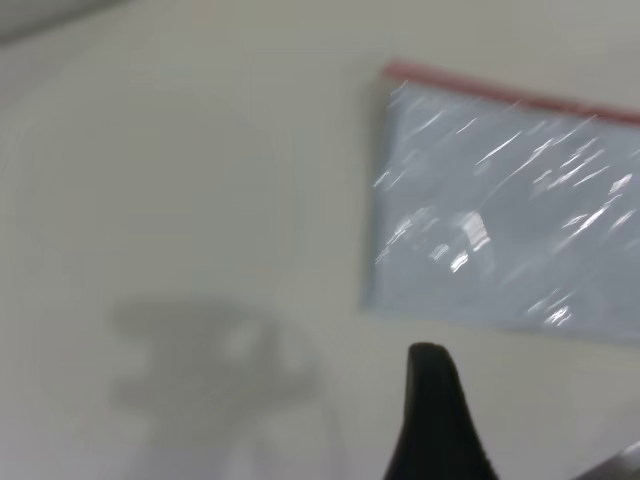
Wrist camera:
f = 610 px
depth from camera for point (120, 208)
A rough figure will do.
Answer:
Approximately 540 mm.
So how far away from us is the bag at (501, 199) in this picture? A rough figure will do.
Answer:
Approximately 601 mm.
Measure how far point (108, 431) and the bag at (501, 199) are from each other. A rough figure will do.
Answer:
Approximately 415 mm.
